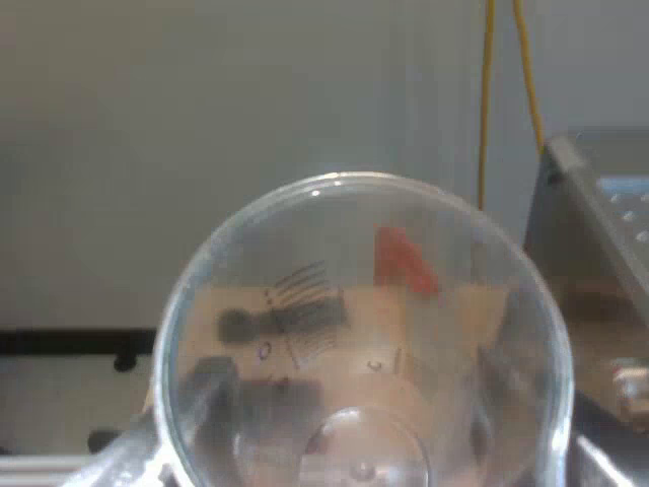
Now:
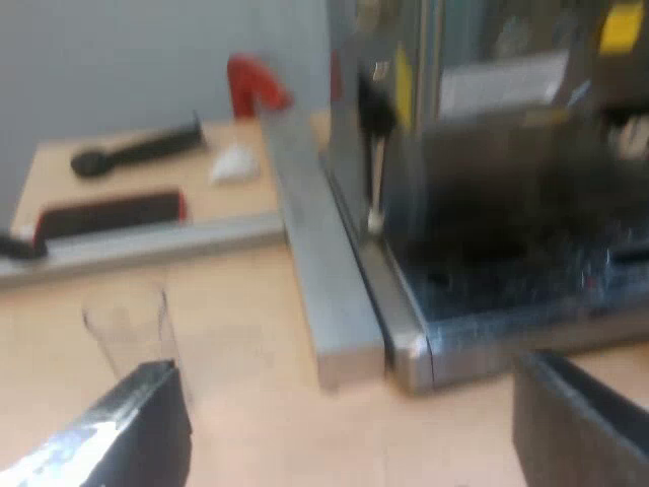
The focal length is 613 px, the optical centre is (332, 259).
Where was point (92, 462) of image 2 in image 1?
out of view
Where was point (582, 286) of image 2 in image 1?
out of view
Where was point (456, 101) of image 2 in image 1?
out of view
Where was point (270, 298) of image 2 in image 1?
out of view
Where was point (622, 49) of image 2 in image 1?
out of view
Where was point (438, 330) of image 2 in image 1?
out of view
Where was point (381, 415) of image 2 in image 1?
out of view
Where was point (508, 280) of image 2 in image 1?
out of view
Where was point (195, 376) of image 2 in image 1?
out of view
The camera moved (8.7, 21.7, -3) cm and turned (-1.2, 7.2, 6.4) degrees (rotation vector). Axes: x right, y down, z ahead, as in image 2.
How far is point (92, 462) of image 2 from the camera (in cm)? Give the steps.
In image 1: out of view, so can't triangulate
Estimated depth ~ 7.6 cm
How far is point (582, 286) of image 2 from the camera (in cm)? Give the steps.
In image 1: out of view, so can't triangulate
Estimated depth ~ 47.7 cm
